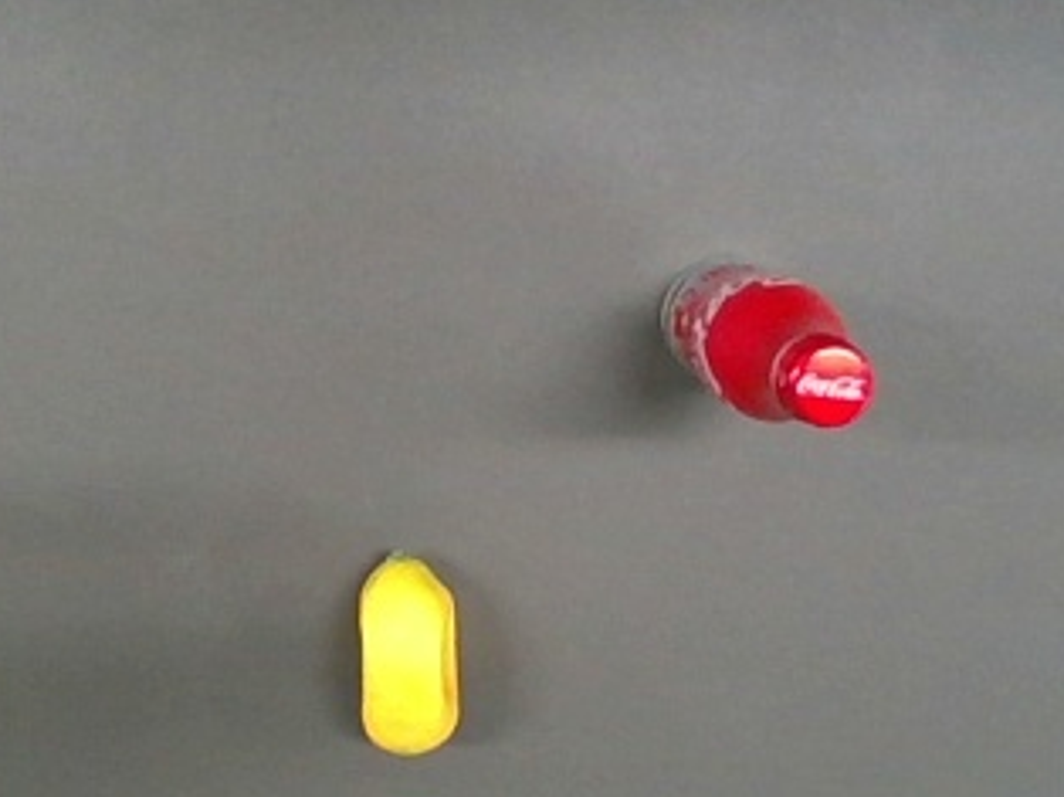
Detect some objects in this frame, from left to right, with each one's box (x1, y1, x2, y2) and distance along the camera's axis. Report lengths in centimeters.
- yellow object: [359, 553, 461, 756], 58.0 cm
- red coca-cola bottle: [661, 265, 874, 427], 47.4 cm

